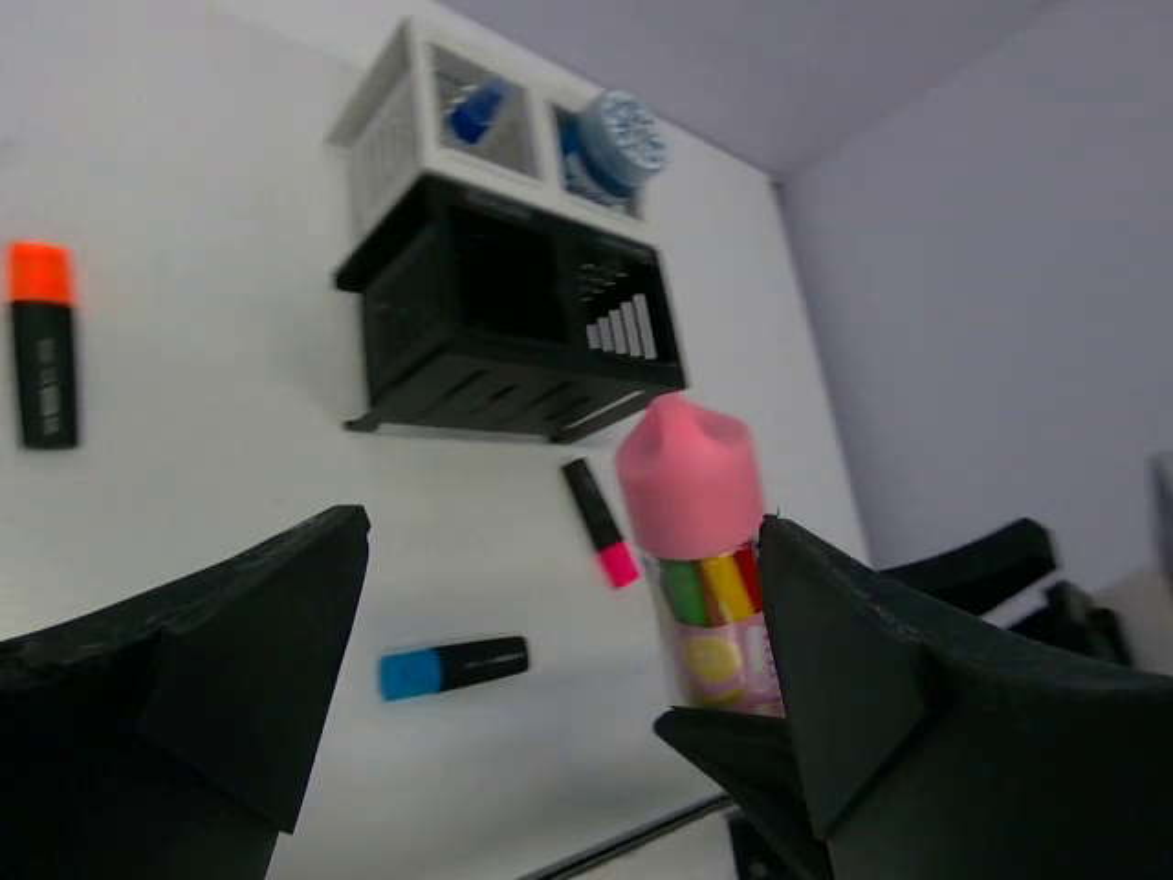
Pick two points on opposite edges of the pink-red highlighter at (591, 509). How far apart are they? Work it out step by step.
Real size ≈ 10.2 cm
Edge pixels: (570, 464), (627, 583)
Size in the image = √((627 - 570)² + (583 - 464)²) = 132 px
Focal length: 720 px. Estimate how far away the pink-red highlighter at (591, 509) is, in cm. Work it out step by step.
Depth = focal length · real size / size in the image = 720 · 10.2 / 132 = 55.6 cm
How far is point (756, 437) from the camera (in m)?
0.76
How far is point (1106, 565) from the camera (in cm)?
70.6
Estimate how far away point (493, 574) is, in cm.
49.4
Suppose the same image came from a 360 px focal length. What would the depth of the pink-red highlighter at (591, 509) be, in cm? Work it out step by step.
Depth = focal length · real size / size in the image = 360 · 10.2 / 132 = 27.8 cm
